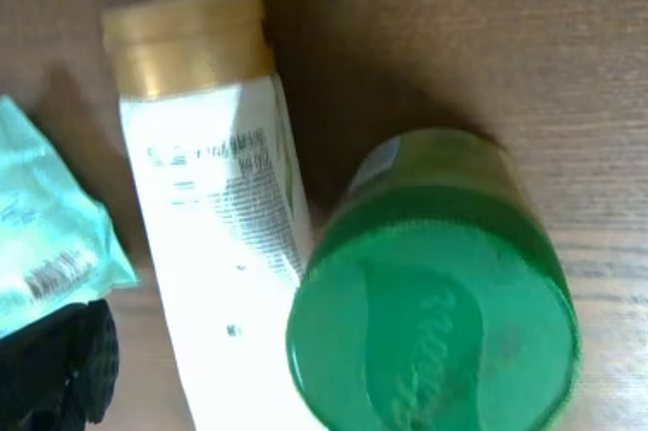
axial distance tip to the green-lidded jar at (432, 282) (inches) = 1
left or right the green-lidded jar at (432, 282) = right
